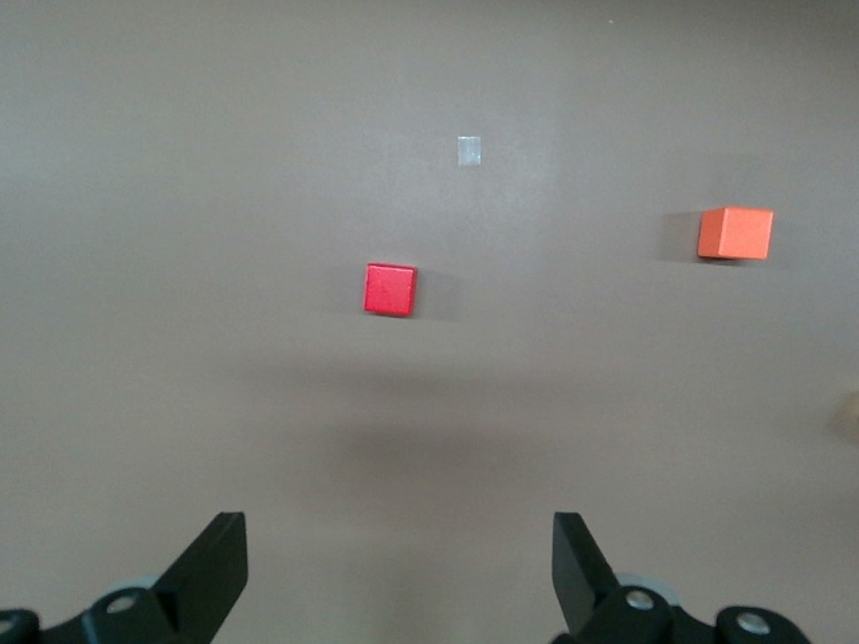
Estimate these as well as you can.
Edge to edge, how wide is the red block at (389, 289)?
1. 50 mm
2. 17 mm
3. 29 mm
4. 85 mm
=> 1
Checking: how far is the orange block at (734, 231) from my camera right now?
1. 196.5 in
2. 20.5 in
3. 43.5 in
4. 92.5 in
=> 2
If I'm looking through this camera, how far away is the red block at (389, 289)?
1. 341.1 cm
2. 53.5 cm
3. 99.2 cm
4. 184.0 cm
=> 2
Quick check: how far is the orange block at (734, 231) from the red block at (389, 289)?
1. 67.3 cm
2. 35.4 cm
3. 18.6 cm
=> 2
